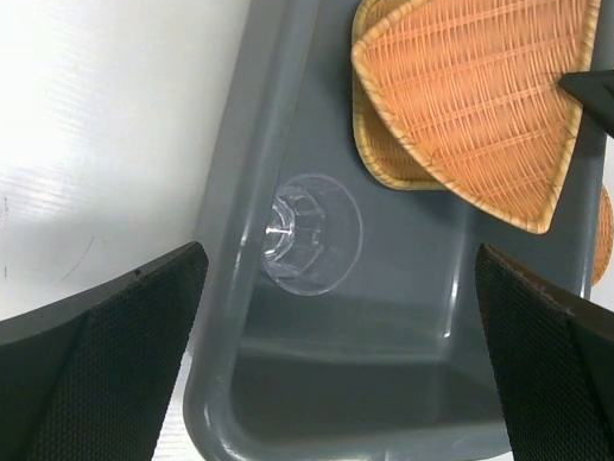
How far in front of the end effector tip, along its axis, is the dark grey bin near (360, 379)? The dark grey bin near (360, 379) lies ahead of the gripper tips, along the gripper axis, by 53 mm.
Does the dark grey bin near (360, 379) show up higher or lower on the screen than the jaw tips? In the shot, the dark grey bin near (360, 379) appears lower than the jaw tips.
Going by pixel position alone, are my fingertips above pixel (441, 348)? Yes.
